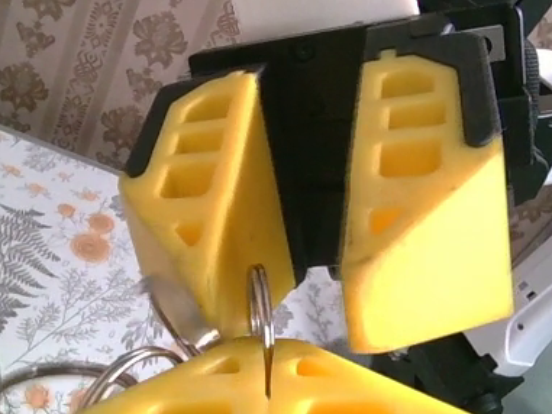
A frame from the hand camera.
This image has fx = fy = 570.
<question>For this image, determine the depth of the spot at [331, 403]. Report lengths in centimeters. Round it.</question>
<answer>7</answer>
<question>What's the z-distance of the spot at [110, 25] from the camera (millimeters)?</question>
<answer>658</answer>
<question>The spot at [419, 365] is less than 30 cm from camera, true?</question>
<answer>no</answer>
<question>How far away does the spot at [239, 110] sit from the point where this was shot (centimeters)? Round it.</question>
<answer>12</answer>
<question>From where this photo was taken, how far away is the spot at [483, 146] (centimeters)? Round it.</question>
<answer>9</answer>
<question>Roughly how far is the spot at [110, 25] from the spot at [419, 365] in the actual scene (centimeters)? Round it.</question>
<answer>51</answer>
